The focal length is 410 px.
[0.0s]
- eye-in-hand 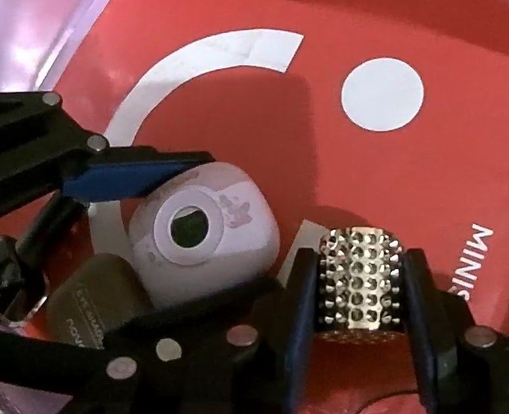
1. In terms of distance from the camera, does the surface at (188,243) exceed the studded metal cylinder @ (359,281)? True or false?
True
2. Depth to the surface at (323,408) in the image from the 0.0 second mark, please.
About 0.127 meters
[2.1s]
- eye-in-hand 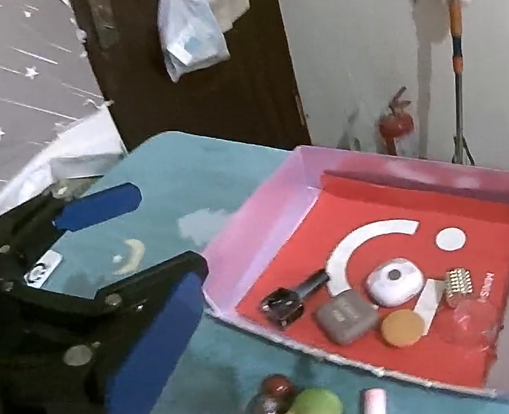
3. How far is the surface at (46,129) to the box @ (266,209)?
About 0.599 meters
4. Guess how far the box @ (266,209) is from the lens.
About 0.469 meters
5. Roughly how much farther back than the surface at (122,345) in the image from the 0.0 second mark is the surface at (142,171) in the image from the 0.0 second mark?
About 0.037 meters
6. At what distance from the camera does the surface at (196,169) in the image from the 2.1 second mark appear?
About 0.669 meters
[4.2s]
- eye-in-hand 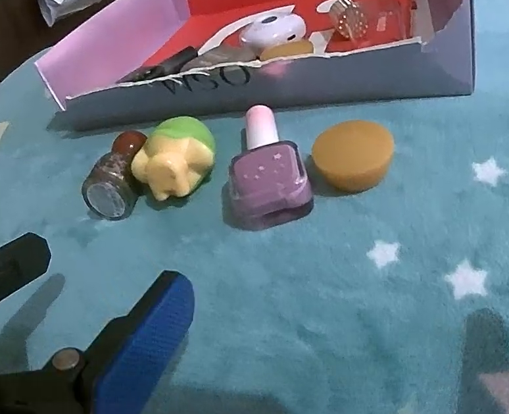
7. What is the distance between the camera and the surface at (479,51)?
About 0.226 meters
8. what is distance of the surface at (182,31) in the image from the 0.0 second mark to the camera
About 0.188 meters
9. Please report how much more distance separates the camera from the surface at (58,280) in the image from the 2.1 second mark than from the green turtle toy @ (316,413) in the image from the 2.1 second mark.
About 0.268 meters
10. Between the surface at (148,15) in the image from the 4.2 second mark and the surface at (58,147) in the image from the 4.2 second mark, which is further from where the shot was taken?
The surface at (148,15) in the image from the 4.2 second mark
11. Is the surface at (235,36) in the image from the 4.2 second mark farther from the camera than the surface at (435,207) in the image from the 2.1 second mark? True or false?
False
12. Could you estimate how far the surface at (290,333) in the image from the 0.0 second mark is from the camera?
About 0.087 meters
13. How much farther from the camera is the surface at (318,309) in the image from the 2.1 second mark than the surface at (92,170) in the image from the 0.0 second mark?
0.245 meters
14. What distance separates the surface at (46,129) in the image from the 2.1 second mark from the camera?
About 0.792 meters
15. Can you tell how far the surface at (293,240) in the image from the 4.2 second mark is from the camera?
About 0.171 meters
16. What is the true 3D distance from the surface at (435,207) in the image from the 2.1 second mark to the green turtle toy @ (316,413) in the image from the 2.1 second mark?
About 0.268 meters
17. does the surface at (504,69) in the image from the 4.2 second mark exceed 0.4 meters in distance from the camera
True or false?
False
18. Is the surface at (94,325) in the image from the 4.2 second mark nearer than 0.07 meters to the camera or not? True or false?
False
